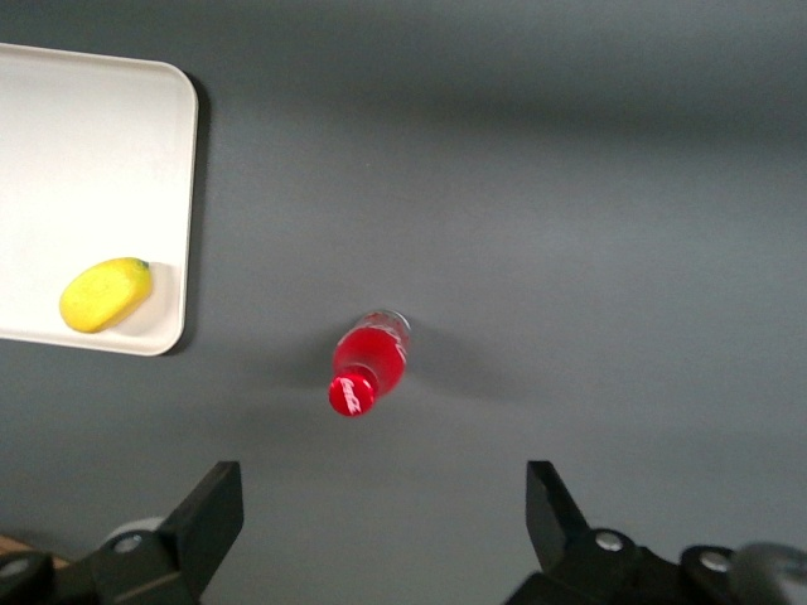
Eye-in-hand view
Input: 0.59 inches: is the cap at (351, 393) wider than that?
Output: Yes.
